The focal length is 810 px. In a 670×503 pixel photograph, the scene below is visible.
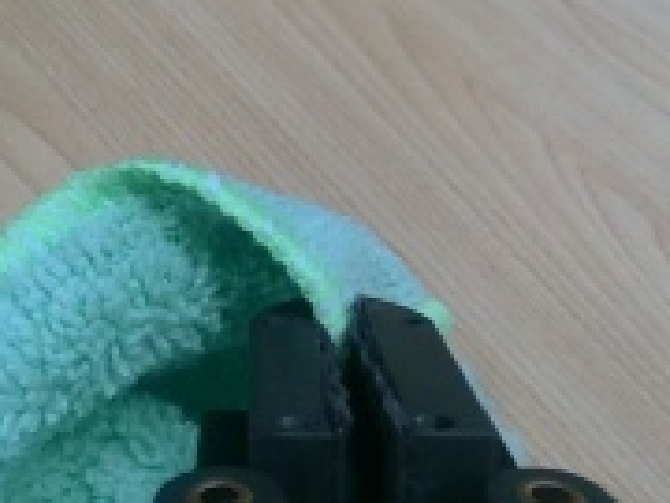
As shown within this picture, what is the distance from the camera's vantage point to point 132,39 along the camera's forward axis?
0.217 metres

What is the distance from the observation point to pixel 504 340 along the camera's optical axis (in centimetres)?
18.0

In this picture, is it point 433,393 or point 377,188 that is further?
point 377,188

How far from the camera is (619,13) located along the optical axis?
0.864ft

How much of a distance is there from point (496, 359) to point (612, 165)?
0.241ft

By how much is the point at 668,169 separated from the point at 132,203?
6.02 inches

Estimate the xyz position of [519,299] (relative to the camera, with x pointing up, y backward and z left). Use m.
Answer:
(-0.011, -0.188, -0.041)

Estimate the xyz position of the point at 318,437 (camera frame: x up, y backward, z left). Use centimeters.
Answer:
(-1.8, -7.6, 0.2)

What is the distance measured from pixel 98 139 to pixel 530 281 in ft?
0.352

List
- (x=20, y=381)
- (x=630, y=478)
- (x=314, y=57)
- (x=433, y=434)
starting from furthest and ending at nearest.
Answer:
(x=314, y=57) > (x=630, y=478) > (x=20, y=381) > (x=433, y=434)

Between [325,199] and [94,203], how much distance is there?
0.074 m

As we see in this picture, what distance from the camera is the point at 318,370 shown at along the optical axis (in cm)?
9.0

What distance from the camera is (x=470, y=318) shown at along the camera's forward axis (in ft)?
0.599

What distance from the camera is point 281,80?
0.218 m

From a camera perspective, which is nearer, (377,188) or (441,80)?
(377,188)

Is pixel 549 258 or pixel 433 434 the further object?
pixel 549 258

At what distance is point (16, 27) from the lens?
0.212 meters

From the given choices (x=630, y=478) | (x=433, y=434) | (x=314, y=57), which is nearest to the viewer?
(x=433, y=434)

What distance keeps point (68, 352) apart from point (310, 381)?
5.0cm

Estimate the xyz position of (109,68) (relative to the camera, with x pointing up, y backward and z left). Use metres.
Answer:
(0.047, -0.209, 0.058)

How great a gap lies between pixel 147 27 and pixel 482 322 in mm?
119

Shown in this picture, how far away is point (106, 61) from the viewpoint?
210mm

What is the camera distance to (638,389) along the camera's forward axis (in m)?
0.180
